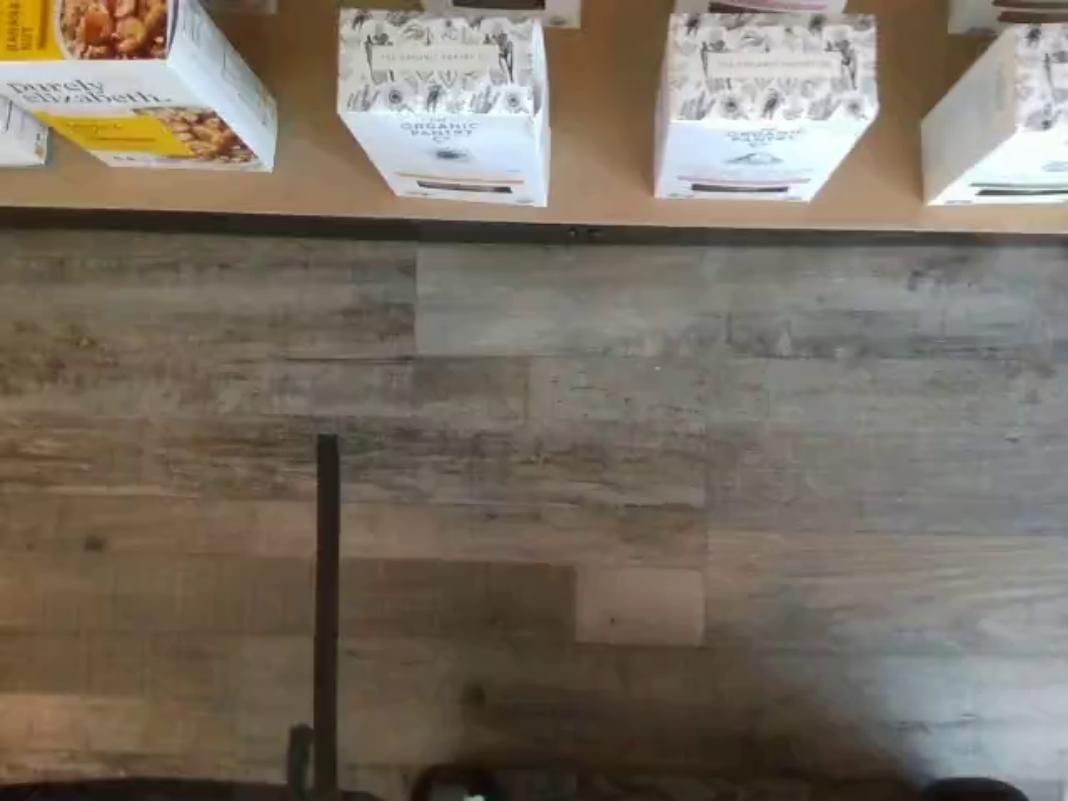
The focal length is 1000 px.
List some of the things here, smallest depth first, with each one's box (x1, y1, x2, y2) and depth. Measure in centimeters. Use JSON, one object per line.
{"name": "white patterned box", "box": [654, 13, 879, 202], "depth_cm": 60.0}
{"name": "white patterned box", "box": [339, 10, 549, 207], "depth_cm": 60.6}
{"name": "white patterned box", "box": [921, 23, 1068, 205], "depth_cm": 61.7}
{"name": "white yellow granola box", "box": [0, 0, 277, 170], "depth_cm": 62.5}
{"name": "white yellow granola box", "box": [0, 98, 48, 167], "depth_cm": 76.5}

